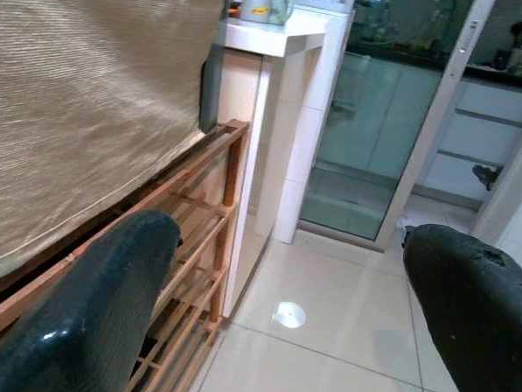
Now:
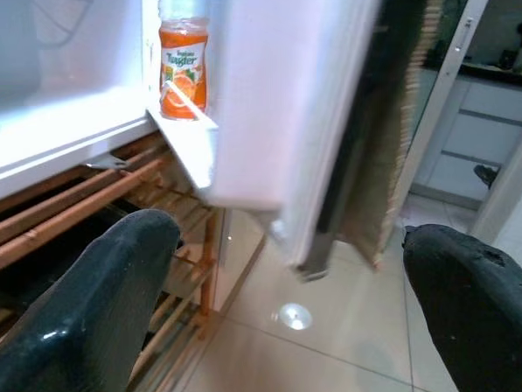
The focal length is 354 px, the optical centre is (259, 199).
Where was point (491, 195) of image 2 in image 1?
[493, 196]
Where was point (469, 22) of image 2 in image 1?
[474, 24]
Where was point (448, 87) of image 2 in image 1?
[453, 88]
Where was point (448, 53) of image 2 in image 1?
[454, 54]
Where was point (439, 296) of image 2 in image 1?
on the gripper
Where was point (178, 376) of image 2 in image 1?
[189, 385]
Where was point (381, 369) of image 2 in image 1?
[390, 371]
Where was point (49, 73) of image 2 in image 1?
hidden
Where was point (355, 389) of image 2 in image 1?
out of view
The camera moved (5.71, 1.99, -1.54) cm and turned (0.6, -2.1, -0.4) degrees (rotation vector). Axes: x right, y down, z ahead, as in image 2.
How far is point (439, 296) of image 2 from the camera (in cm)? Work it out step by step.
Match in image 1: it moves with the camera, so can't triangulate
Depth ≈ 8.4 cm
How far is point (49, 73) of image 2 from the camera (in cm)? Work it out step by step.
Match in image 1: hidden, so can't triangulate
Depth ≈ 52.2 cm
